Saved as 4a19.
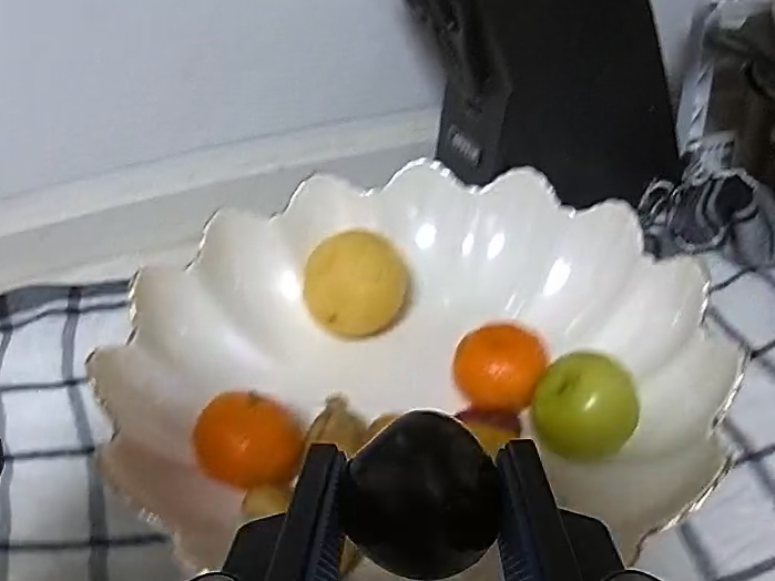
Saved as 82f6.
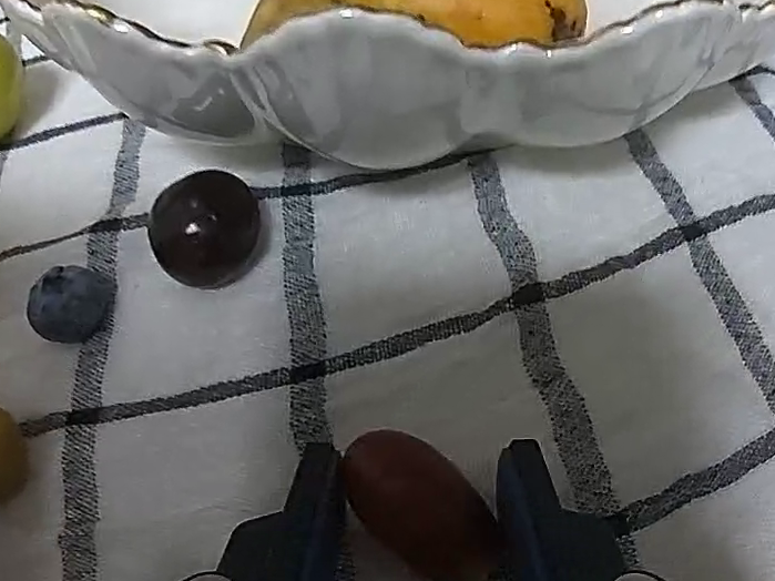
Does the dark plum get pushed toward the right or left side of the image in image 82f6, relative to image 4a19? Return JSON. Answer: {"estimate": "left"}
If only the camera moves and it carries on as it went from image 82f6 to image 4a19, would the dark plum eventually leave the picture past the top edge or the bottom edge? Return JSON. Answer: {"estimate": "the bottom edge"}
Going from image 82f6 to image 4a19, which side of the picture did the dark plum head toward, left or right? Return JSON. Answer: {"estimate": "right"}
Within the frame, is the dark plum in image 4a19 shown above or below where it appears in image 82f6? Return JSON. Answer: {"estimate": "below"}
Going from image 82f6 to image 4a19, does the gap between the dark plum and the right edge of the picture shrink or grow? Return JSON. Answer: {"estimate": "shrink"}
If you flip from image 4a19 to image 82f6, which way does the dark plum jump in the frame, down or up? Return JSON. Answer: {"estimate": "up"}
